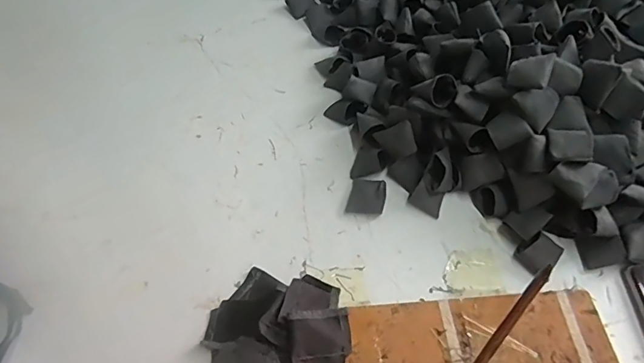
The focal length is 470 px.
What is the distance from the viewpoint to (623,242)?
0.44m

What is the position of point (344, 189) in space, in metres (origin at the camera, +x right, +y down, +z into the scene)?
(0.024, 0.009, 0.517)

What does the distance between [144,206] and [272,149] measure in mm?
156

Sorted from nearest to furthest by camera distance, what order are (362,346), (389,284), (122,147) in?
1. (362,346)
2. (389,284)
3. (122,147)

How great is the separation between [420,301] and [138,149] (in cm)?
36.4

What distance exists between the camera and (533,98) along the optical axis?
1.521 feet

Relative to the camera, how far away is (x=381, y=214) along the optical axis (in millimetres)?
493

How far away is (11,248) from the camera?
1.536 ft

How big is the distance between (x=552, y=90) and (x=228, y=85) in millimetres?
385

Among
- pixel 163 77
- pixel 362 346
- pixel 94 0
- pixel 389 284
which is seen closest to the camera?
pixel 362 346

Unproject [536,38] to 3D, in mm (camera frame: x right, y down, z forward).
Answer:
(238, -158, 521)

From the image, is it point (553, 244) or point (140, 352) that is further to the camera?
point (553, 244)

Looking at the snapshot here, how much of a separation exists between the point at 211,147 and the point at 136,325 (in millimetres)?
216

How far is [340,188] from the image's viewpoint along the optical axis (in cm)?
51.8

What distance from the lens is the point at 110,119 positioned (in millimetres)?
593

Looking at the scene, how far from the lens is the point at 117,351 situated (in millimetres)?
414

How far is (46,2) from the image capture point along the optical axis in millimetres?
768

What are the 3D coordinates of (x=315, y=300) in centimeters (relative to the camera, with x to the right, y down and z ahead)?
(-0.6, 10.6, 41.9)

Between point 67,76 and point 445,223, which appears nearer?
point 445,223

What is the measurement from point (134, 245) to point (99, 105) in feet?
0.76

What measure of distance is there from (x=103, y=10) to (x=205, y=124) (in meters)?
0.32

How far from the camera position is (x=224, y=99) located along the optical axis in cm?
60.2
